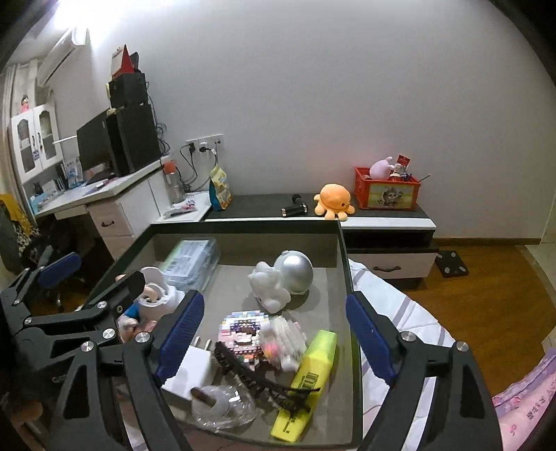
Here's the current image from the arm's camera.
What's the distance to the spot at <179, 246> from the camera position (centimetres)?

27.5cm

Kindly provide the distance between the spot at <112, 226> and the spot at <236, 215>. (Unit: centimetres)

65.7cm

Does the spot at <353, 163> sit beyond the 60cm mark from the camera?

yes

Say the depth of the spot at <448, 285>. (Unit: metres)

0.962m

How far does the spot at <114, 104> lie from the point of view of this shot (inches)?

28.4in

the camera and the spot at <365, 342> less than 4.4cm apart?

no

